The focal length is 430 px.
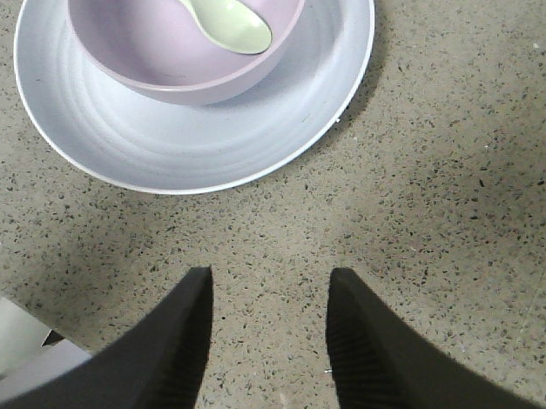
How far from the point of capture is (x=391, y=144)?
0.26 meters

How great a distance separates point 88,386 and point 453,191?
0.747ft

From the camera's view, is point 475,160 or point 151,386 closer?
point 151,386

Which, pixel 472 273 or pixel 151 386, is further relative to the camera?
pixel 472 273

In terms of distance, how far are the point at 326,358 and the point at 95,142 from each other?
18.0 cm

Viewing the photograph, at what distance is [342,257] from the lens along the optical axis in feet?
0.80

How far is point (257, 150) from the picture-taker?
0.25 metres

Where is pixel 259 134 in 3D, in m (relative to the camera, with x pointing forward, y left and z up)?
(0.259, 0.008, 0.042)

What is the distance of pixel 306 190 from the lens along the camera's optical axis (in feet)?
0.84

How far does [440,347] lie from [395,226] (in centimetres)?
6.6

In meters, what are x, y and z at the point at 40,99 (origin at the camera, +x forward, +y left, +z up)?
(0.259, 0.139, 0.063)

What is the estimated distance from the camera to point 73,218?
0.26 m

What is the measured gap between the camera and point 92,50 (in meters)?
0.22

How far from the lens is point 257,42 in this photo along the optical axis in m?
0.27

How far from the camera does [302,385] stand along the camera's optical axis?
0.23 meters

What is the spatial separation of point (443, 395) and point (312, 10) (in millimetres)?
264

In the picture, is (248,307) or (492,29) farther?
(492,29)

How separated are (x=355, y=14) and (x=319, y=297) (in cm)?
16.9

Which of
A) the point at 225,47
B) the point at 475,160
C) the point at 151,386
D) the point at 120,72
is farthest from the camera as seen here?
the point at 225,47

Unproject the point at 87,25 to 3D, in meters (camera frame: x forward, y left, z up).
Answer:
(0.234, 0.100, 0.097)

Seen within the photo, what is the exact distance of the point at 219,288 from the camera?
0.24 meters

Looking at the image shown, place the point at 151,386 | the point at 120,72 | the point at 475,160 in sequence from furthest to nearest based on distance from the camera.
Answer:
the point at 475,160 > the point at 120,72 > the point at 151,386

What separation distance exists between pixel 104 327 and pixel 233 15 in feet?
0.66
